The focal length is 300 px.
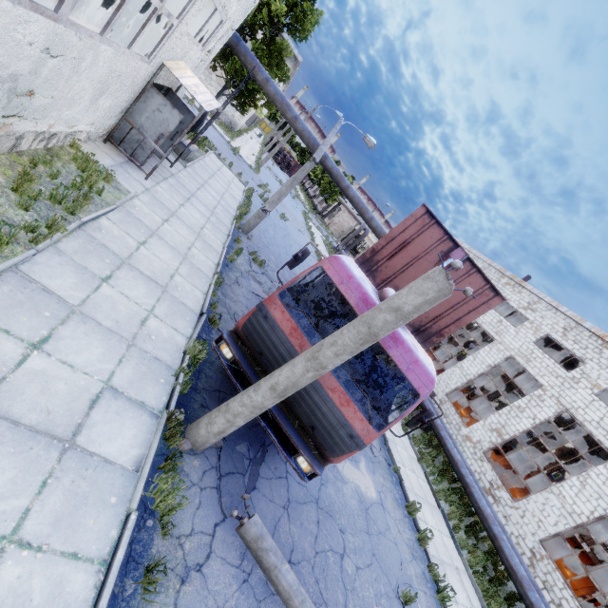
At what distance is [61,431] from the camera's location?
371 cm

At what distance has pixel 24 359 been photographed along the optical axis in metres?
3.93

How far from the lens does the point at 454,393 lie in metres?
24.5

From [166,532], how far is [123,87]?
9.87 m

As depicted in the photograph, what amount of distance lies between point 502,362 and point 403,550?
16.9 meters

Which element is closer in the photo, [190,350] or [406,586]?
[190,350]

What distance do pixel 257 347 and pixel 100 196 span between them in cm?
579

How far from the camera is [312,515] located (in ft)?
20.5

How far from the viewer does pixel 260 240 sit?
16203 mm

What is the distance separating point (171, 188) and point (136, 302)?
6.76 m

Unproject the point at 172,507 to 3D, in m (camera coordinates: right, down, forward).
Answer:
(-1.71, 2.64, 3.94)

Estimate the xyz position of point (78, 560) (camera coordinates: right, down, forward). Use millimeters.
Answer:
(-2348, 2665, 3164)

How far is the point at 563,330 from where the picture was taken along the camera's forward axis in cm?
1934

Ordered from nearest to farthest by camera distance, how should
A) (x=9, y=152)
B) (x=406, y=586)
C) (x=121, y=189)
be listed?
(x=9, y=152) → (x=406, y=586) → (x=121, y=189)

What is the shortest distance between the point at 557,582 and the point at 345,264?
18189mm

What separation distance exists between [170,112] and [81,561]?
35.6 feet

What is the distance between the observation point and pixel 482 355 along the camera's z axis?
21922 mm

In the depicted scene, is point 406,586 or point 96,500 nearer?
point 96,500

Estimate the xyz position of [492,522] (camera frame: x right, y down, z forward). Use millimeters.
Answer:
(7715, 8920, 12438)

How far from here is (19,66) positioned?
4.63 metres

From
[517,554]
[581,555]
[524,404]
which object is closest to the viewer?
[517,554]

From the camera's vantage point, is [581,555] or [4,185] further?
[581,555]

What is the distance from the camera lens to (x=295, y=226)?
28.6 metres
